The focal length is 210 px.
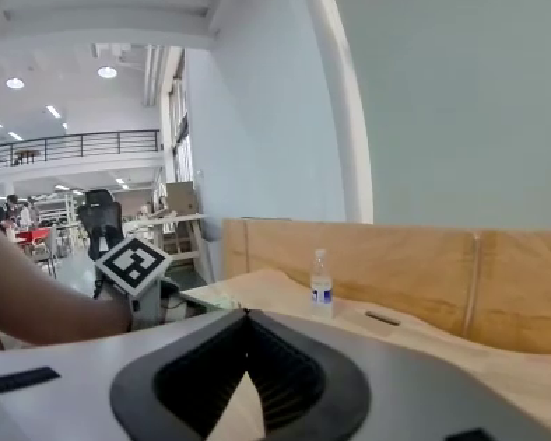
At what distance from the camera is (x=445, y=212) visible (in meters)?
0.661

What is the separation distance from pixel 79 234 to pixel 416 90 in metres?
6.971

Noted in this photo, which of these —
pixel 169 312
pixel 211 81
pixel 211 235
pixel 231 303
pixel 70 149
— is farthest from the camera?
pixel 70 149

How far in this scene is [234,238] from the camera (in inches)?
63.74

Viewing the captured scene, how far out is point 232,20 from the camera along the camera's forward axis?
129.6 cm

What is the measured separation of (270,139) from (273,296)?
844mm

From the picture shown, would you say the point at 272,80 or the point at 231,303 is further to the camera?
the point at 272,80

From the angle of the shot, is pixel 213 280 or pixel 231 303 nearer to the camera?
pixel 231 303

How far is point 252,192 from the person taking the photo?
4.741ft

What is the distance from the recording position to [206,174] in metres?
2.302

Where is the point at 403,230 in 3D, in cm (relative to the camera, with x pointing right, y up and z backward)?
(38.9, -3.2, -60.2)

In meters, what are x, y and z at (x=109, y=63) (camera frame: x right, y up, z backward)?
(-4.481, 4.340, -3.934)

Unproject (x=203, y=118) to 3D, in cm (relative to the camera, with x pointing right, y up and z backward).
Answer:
(-81.3, 117.7, -218.5)

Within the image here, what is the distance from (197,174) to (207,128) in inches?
28.89

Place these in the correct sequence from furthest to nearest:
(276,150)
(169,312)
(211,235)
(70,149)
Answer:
(70,149), (211,235), (276,150), (169,312)

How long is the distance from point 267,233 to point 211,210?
4.113ft

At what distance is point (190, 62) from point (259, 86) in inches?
85.54

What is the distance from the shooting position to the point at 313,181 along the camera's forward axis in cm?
94.0

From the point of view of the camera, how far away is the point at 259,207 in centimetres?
139.2

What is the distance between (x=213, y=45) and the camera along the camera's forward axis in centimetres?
166.9

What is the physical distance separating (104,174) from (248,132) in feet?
22.531

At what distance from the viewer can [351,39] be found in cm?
79.2

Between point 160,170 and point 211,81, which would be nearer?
point 211,81
